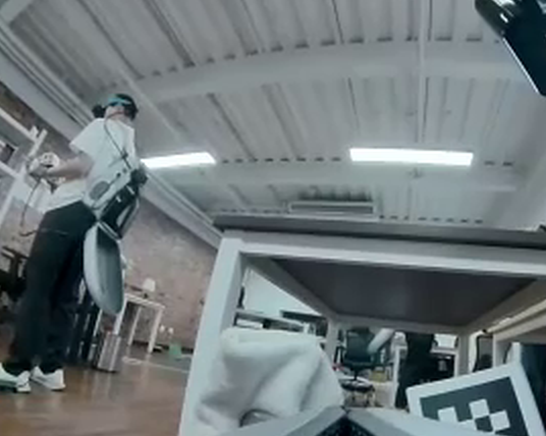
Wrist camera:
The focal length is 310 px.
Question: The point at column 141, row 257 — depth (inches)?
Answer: 199.1 in.

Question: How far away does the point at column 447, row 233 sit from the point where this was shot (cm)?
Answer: It's roughly 49.0 cm from the lens.

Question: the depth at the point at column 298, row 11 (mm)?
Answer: Approximately 2306 mm.

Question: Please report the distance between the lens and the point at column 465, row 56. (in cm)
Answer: About 197.7 cm from the camera.

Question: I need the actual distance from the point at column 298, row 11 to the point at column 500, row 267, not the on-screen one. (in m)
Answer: roughly 2.588 m

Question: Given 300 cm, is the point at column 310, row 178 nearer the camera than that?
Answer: No.

